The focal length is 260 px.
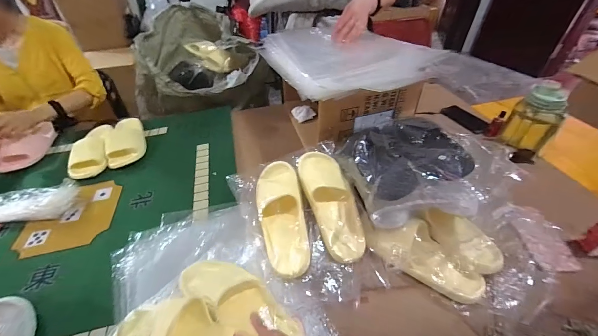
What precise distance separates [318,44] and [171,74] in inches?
25.22

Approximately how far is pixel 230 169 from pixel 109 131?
44.1cm

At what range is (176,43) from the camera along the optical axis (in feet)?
3.888

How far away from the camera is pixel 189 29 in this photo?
1.222 metres

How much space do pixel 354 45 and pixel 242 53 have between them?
20.99 inches

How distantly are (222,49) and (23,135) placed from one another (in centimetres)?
71.2

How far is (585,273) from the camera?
514 mm

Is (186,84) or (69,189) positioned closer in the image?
(69,189)

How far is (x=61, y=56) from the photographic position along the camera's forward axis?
3.108ft

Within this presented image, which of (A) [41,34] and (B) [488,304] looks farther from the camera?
(A) [41,34]

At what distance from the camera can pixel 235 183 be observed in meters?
0.620

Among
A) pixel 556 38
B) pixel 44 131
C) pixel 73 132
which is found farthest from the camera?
pixel 556 38

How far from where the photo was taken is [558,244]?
534mm

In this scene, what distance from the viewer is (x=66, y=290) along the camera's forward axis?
0.531 m

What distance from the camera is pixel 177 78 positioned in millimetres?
1045

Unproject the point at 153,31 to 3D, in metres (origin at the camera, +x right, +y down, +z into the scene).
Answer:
(-0.565, -0.533, 1.021)

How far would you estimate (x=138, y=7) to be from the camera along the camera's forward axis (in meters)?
1.956

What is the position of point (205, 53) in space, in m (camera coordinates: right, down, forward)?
(-0.385, -0.471, 1.083)

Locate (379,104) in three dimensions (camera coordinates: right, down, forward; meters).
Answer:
(0.199, -0.157, 0.648)

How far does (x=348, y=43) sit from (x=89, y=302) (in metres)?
0.873

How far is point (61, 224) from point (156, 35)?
77.4 cm

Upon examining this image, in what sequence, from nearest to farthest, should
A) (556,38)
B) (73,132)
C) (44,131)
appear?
(44,131)
(73,132)
(556,38)

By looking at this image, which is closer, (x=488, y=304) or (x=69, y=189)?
(x=488, y=304)
